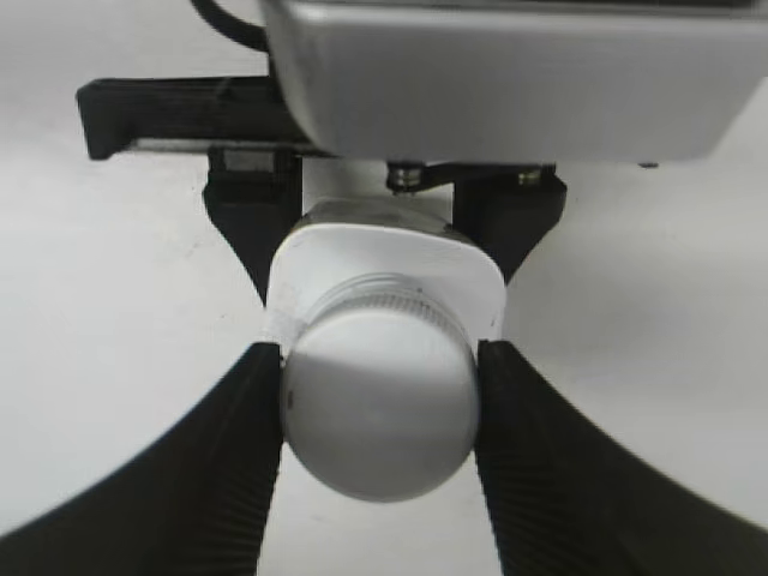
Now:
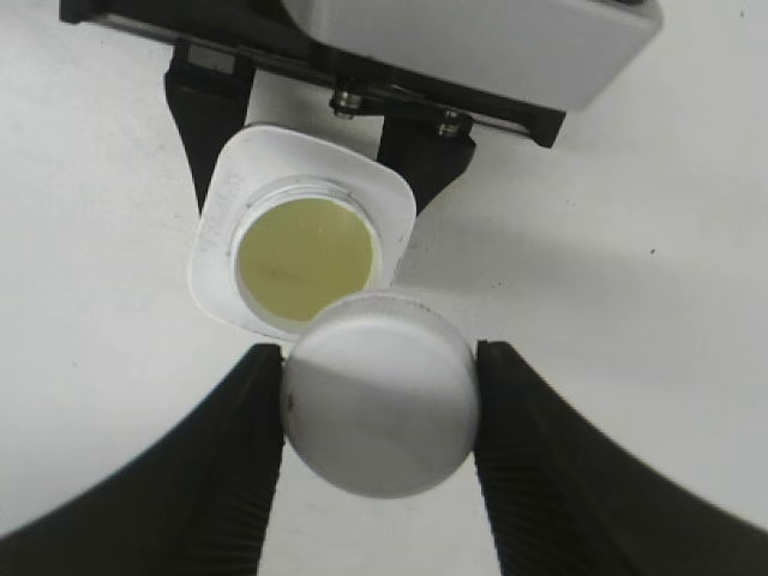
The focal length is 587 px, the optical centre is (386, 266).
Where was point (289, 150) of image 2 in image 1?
[345, 247]
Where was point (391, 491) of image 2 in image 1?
moved
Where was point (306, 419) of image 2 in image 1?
moved
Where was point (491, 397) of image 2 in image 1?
on the gripper
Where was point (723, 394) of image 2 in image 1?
out of view
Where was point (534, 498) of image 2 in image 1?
on the gripper
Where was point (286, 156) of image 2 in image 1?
[342, 255]
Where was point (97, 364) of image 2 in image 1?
hidden
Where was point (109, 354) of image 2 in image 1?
hidden
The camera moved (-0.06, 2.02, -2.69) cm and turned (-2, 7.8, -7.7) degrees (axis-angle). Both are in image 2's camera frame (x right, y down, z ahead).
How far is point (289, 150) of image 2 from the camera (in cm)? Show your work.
In image 1: (345, 247)
Lens distortion: small
Corrected for the turn = (345, 247) rotated by (2, -7.8, 7.7) degrees = (268, 215)
Disparity in y = 215 - 150 = 65 px
Pixels from centre = 215 - 266 = -51 px
Depth = (focal length * move down - pixels from centre * move ahead) / disparity = (587 * 2.02 - (-51) * (-2.69)) / 65 = (1185.74 - 137.19) / 65 = 1048.55 / 65 = 16.1 cm
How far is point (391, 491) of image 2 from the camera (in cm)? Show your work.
In image 1: it moved, so can't triangulate
Depth ≈ 11.5 cm
